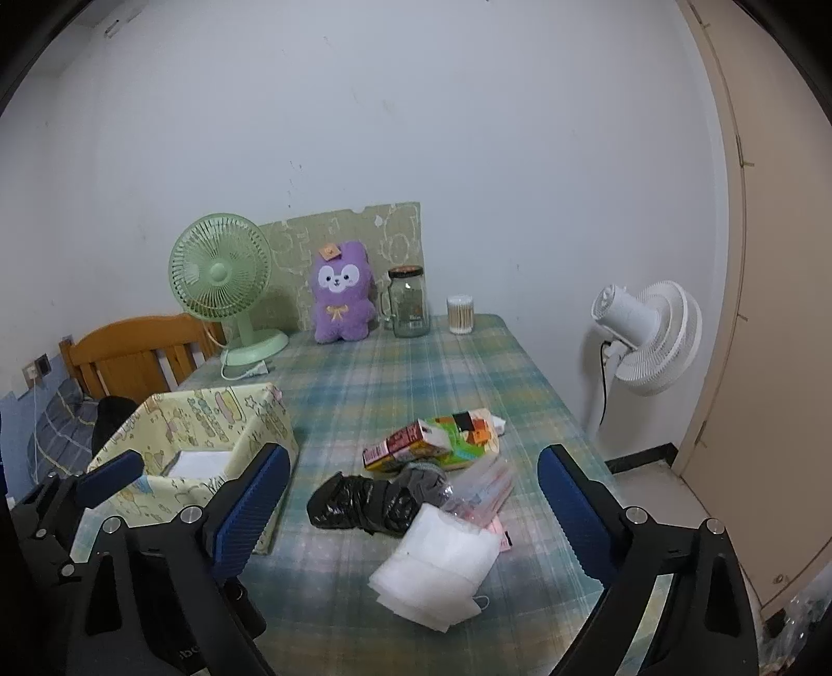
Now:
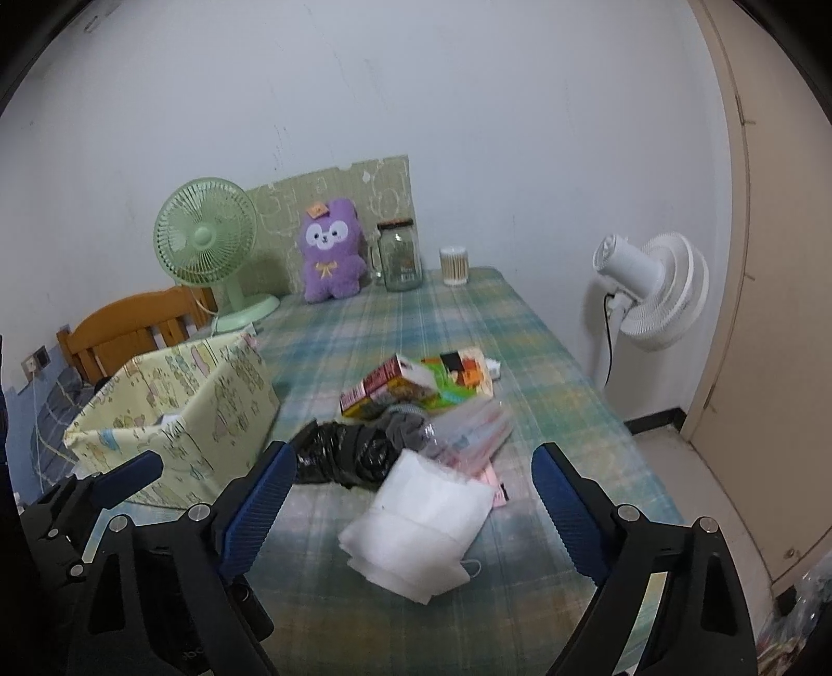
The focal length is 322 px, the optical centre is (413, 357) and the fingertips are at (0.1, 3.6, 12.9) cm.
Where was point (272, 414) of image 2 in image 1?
[294, 461]
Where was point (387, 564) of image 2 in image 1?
[412, 601]
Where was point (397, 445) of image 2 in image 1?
[418, 500]
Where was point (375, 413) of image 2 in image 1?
[395, 467]
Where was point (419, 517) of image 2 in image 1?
[438, 562]
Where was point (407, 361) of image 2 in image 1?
[427, 425]
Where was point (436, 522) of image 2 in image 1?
[453, 566]
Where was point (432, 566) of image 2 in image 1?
[450, 601]
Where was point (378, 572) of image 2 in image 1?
[404, 607]
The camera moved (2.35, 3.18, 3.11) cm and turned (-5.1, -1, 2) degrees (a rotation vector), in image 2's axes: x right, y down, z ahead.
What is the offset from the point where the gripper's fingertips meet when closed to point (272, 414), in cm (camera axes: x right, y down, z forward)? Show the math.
Same point in image 1: (294, 461)
Lens distortion: small
Corrected for the turn = (294, 461) rotated by (5.1, 1, -2) degrees = (306, 433)
Shift in x = 306 - 272 = 34 px
Pixels from centre = 306 - 413 = -107 px
Depth = (focal length × move right - pixels from centre × move ahead) / shift = (322 × 2.35 - (-107) × 3.11) / 34 = (756.7 - (-332.77)) / 34 = 1089.47 / 34 = 32.0 cm
Right of the camera ≈ -15.2 cm
Down from the camera ≈ 6.1 cm
From the fingertips = (right, down, depth) - fingertips = (-15.2, 6.1, 32.0) - (0.1, 3.6, 12.9) = (-15.3, 2.5, 19.1) cm
If I closed now, would that point be between the fingertips? no
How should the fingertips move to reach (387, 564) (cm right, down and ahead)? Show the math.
Same point in image 1: (412, 601)
Lens distortion: too large to triangulate
Depth by eye ≈ 15.6 cm
Right of the camera ≈ -1.5 cm
Down from the camera ≈ 11.8 cm
From the fingertips = (right, down, depth) - fingertips = (-1.5, 11.8, 15.6) - (0.1, 3.6, 12.9) = (-1.6, 8.2, 2.7) cm
If I closed now, would that point be between the fingertips? no
